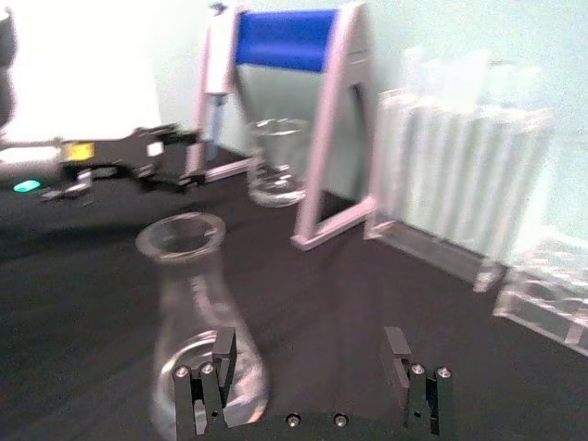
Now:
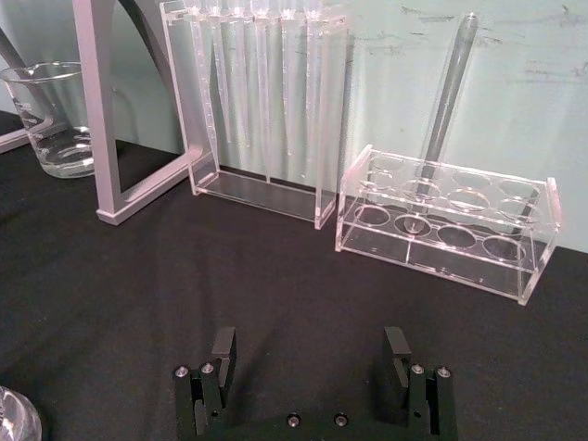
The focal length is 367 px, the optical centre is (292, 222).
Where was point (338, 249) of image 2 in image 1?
[496, 314]
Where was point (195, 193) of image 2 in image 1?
[370, 237]
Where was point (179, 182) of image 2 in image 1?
[356, 225]
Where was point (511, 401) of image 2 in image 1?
out of view
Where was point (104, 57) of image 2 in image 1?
[334, 127]
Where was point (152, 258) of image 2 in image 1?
[335, 282]
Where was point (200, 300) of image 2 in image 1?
[373, 325]
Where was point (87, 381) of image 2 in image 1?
[290, 360]
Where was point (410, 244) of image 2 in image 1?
[577, 328]
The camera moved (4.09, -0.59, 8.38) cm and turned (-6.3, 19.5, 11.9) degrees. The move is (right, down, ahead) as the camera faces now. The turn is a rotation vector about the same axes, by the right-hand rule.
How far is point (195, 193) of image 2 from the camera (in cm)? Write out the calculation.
Same point in image 1: (370, 237)
Lens distortion: small
With the camera's turn undone = (370, 237) rotated by (6.3, -19.5, -11.9) degrees = (242, 193)
Disparity in x = 242 − 195 = 47 px
Pixels from centre = 242 − 292 = -50 px
Depth = (focal length × move right − pixels from centre × move ahead) ÷ disparity = (367 × 4.09 − (-50) × 8.38) ÷ 47 = (1501.03 − (-419)) ÷ 47 = 1920.03 ÷ 47 = 40.9 cm
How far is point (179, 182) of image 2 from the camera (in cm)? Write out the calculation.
Same point in image 1: (356, 225)
Lens distortion: small
With the camera's turn undone = (356, 225) rotated by (6.3, -19.5, -11.9) degrees = (226, 184)
Disparity in x = 226 − 179 = 47 px
Pixels from centre = 226 − 292 = -66 px
Depth = (focal length × move right − pixels from centre × move ahead) ÷ disparity = (367 × 4.09 − (-66) × 8.38) ÷ 47 = (1501.03 − (-553.08)) ÷ 47 = 2054.11 ÷ 47 = 43.7 cm
